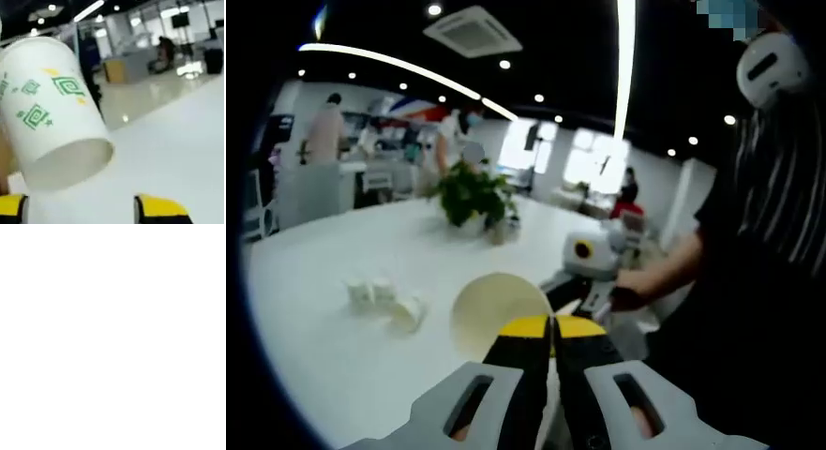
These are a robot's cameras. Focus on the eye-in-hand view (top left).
For the white table located at 218,220 and point 29,172, whose distance to the camera is larger? Answer in JSON.
Answer:
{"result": "white table located at 218,220"}
how far is the white table located at 218,220 from point 145,44 in real life
Measure in m. Round it. Answer in JSON.
Answer:
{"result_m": 5.9}
I'd like the distance from the camera to point 170,32. Measure in m. Round it. Answer in JSON.
Answer:
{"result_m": 5.5}
For this image, determine the depth of point 217,120. Measure in m. Round it. Answer in JSON.
Answer:
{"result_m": 0.6}
Where along the depth axis is point 145,44, counting from the camera (m)? Round it. Answer in JSON.
Answer:
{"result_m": 5.7}
Which lies at a shorter distance from the camera: point 179,7 or point 68,164? Answer in JSON.
Answer:
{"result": "point 68,164"}
How far off is point 176,92 from whoever took this picture (m)? Round it. Answer in JSON.
Answer:
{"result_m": 3.8}
